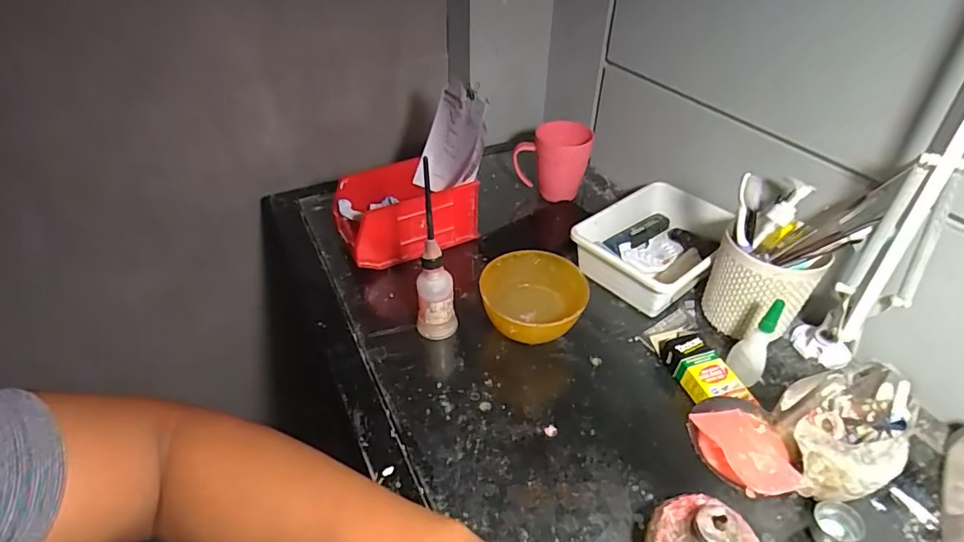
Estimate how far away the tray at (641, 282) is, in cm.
62.5
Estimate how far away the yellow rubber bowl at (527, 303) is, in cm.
53.9
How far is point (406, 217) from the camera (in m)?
0.61
